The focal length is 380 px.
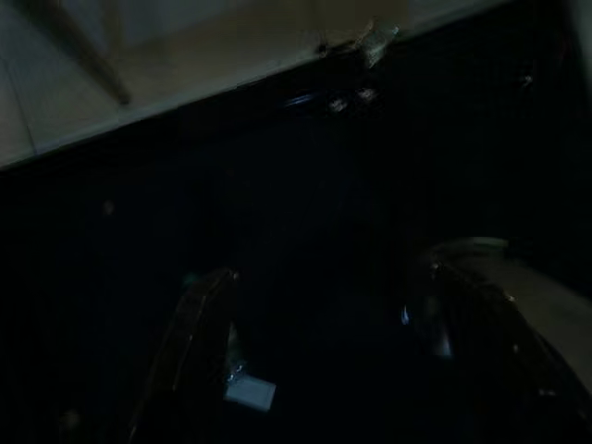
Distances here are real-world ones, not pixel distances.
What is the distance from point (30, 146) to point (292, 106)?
1.574ft

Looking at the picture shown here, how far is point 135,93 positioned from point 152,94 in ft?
0.100

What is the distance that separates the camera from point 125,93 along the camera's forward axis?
2.169ft

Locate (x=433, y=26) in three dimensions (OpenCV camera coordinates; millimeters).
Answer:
(198, -289, 552)

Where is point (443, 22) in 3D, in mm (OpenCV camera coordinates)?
(212, -293, 549)

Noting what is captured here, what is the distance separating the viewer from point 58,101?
0.660 meters

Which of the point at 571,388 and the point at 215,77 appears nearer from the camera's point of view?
the point at 571,388

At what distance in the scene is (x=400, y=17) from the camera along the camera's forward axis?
22.38 inches

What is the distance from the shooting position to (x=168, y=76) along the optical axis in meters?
0.650

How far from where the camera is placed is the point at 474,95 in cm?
54.9

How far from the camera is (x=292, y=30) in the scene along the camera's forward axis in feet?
2.033

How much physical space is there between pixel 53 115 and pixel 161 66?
0.214 m

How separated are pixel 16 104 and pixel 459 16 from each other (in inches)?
29.54

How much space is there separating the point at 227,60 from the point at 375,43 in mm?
248

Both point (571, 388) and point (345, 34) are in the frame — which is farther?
point (345, 34)

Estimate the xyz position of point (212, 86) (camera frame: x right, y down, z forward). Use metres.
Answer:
(-0.149, -0.233, 0.645)

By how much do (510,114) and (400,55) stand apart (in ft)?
0.604

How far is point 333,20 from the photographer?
1.997 ft

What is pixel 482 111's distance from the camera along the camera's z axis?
1.808 ft

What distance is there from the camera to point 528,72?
0.547m

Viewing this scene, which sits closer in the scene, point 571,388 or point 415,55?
point 571,388
